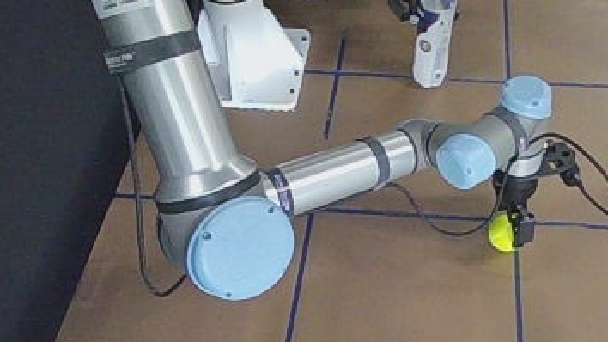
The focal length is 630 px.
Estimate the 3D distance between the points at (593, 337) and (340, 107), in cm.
72.8
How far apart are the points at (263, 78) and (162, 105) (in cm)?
84.0
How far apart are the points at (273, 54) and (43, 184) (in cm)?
54.7
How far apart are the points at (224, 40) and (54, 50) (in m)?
0.335
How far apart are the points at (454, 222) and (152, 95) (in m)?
0.718
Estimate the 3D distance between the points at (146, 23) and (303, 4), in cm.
109.9
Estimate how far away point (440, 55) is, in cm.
136.6
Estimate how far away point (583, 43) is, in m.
1.558
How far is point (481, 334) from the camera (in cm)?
110.2
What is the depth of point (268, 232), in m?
0.680
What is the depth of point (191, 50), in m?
0.628
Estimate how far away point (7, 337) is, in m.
1.106
